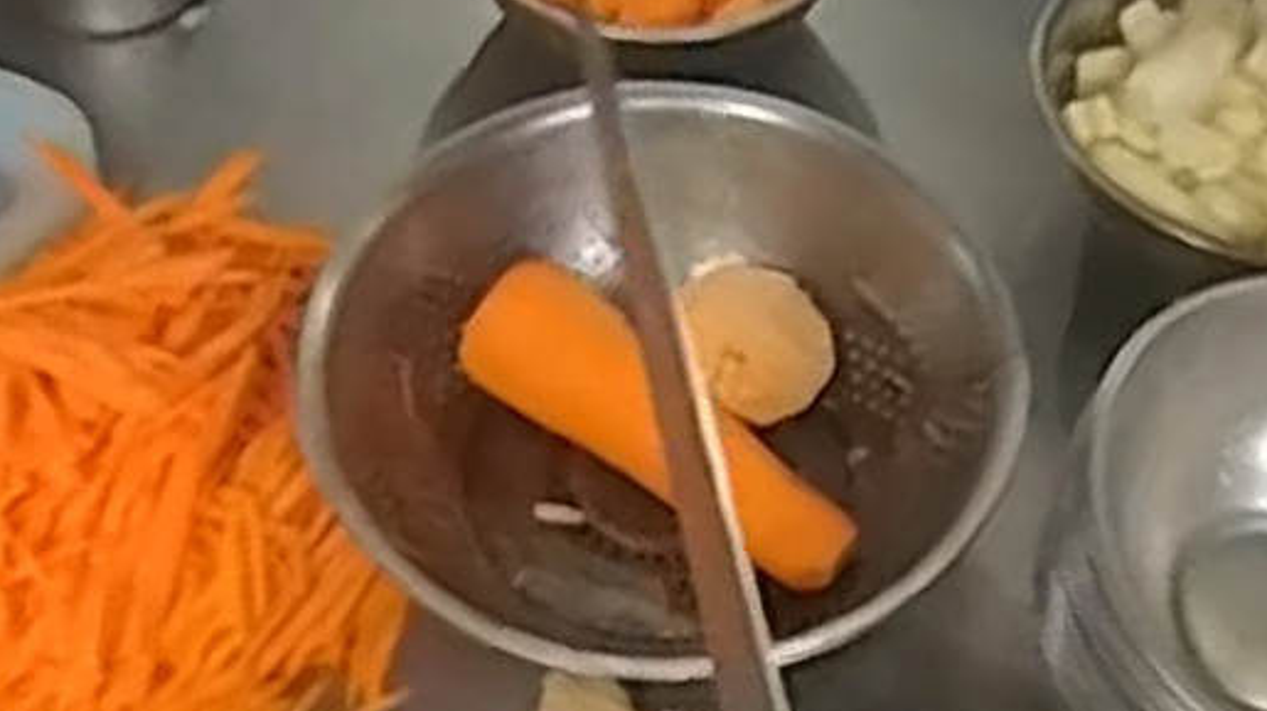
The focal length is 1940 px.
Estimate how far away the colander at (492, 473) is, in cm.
65.7
